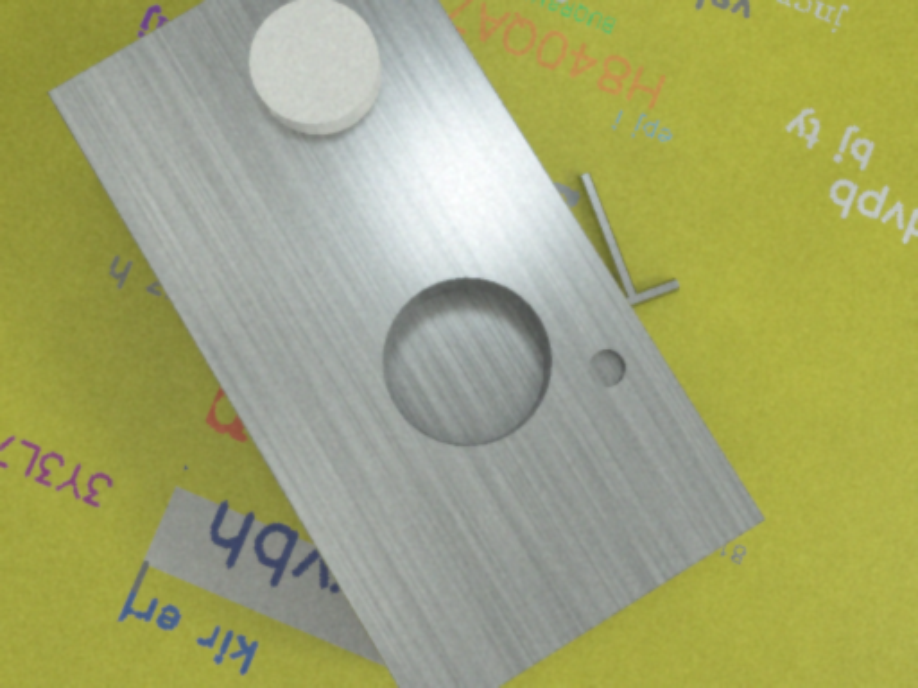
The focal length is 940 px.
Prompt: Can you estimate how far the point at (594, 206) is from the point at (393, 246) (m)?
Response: about 0.08 m

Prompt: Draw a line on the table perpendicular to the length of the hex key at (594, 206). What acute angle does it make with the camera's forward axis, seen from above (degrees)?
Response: about 70 degrees

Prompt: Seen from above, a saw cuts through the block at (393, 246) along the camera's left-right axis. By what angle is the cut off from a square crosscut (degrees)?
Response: about 33 degrees

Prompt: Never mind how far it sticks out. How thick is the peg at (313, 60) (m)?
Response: about 0.03 m

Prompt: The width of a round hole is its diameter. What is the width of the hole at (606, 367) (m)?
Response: about 0.01 m

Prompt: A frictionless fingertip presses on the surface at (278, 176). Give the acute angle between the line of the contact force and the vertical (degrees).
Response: about 0 degrees

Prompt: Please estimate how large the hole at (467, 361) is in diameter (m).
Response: about 0.04 m

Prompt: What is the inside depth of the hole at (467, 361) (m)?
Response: about 0.02 m

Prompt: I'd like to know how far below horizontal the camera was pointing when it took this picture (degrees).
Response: about 85 degrees

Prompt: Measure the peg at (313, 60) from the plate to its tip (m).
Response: about 0.01 m

